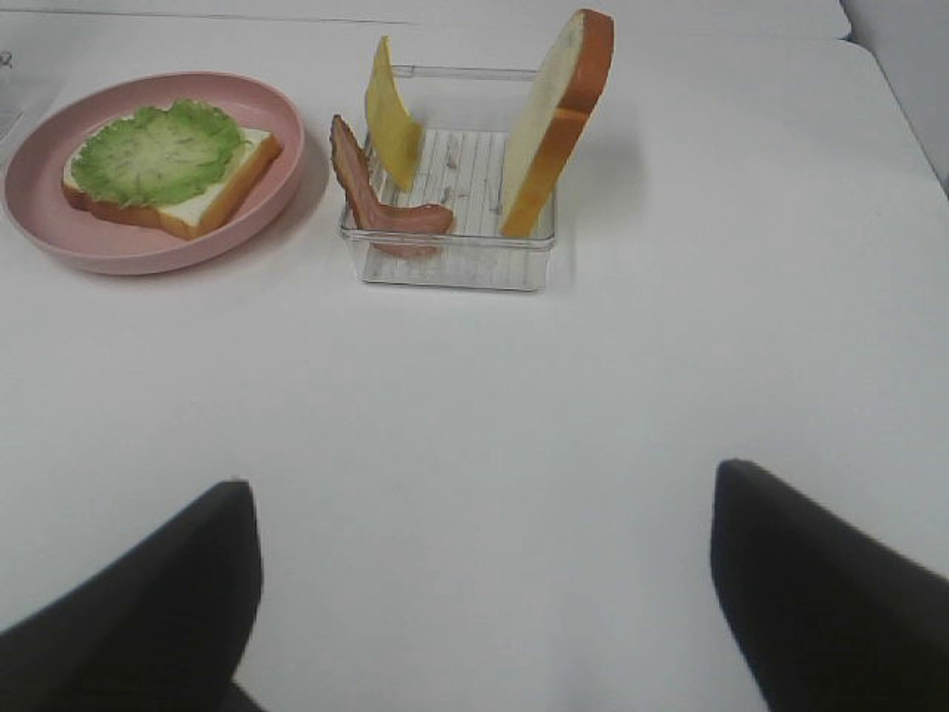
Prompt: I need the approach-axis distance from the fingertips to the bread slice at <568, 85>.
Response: That'd be 34.2 cm.

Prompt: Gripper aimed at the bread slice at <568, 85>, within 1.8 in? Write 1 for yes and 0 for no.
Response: 0

